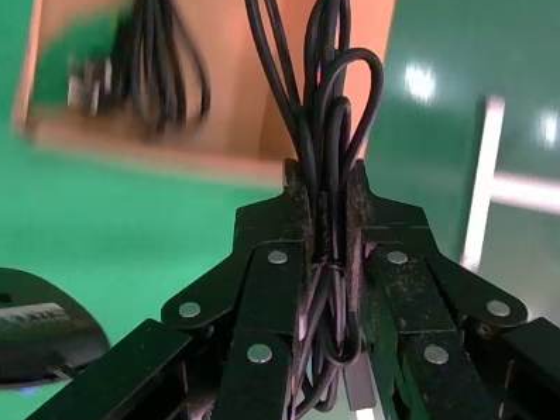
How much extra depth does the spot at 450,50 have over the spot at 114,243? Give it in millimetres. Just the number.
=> 186
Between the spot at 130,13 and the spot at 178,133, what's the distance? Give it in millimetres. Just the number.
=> 83
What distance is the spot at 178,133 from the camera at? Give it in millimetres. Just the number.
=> 411
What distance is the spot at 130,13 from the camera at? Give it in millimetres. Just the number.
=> 384
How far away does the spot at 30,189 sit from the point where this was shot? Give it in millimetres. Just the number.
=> 362
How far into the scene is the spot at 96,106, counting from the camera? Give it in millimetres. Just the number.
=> 378
